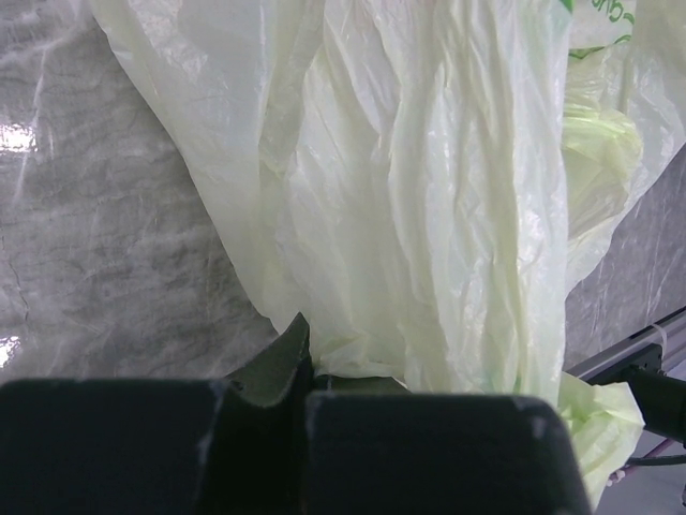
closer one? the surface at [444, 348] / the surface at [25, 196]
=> the surface at [444, 348]
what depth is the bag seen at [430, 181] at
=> 85 mm
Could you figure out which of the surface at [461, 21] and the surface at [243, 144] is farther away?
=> the surface at [243, 144]
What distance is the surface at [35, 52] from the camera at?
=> 156 mm
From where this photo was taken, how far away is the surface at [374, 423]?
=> 33 mm
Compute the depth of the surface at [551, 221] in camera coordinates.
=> 86 mm
